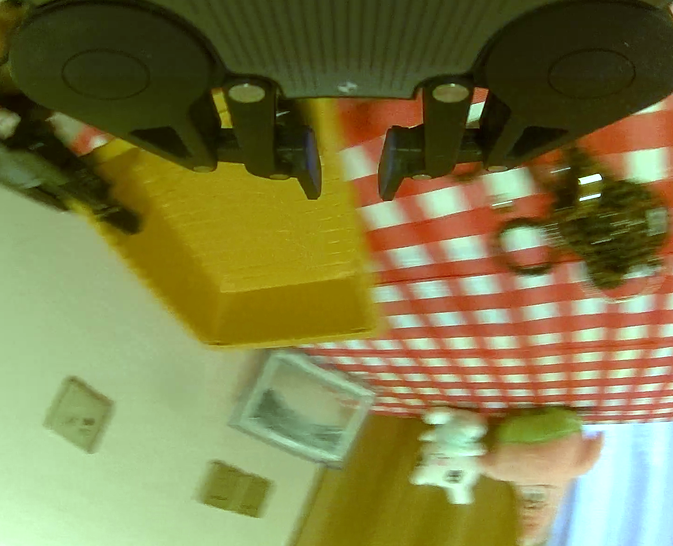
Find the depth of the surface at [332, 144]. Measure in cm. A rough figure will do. 19
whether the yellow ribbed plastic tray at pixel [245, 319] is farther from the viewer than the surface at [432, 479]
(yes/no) no
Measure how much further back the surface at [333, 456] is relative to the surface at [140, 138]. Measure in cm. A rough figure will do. 49
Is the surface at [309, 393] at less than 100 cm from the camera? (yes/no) yes
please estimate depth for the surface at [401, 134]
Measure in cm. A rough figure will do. 9
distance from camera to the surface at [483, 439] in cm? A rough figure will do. 54
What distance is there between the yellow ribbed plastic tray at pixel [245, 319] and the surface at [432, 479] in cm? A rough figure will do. 46
